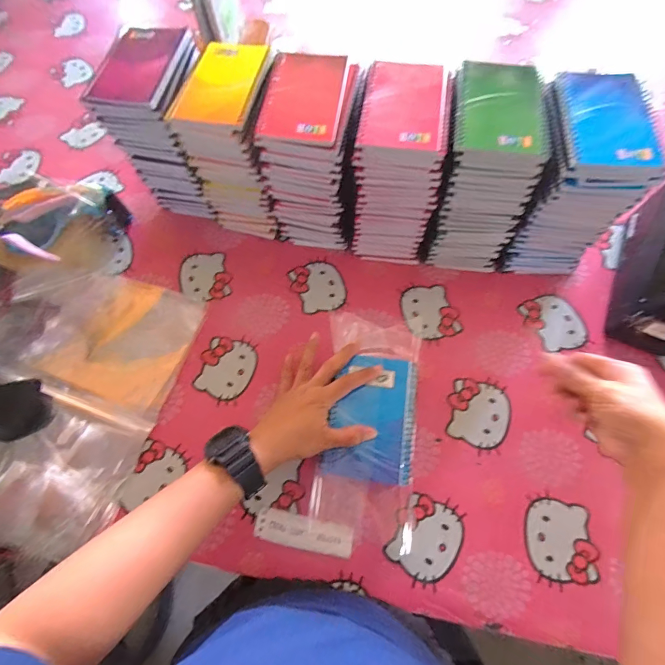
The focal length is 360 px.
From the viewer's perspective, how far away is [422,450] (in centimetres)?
42.4

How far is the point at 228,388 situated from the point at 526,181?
0.41m

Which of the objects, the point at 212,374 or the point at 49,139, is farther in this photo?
the point at 49,139

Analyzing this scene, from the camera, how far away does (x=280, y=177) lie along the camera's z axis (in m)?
0.42

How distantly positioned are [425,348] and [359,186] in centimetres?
21.5

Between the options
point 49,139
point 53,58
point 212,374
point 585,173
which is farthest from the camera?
point 53,58

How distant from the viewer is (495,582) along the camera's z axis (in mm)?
378

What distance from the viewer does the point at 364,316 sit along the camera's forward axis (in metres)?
0.49

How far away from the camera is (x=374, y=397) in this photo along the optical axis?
0.40 m

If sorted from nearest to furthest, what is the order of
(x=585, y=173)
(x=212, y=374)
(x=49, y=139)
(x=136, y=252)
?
(x=585, y=173)
(x=212, y=374)
(x=136, y=252)
(x=49, y=139)

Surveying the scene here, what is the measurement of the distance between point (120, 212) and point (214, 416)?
13.19 inches

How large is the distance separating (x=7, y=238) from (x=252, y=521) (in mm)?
482

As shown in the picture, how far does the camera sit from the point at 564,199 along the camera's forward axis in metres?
0.40

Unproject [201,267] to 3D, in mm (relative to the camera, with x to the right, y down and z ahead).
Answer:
(-191, -95, 529)

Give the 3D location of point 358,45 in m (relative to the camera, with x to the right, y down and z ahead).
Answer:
(0.053, -0.583, 0.744)

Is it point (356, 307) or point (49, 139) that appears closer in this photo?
point (356, 307)

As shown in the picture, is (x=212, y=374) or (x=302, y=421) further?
(x=212, y=374)

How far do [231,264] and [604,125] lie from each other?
1.512ft

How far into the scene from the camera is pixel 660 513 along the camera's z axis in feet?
0.85

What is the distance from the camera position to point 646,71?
2.196 feet

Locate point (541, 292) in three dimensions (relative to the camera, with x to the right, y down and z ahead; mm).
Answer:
(288, -55, 501)

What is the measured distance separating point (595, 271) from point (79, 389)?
70.4 cm

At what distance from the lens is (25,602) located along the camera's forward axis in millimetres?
251
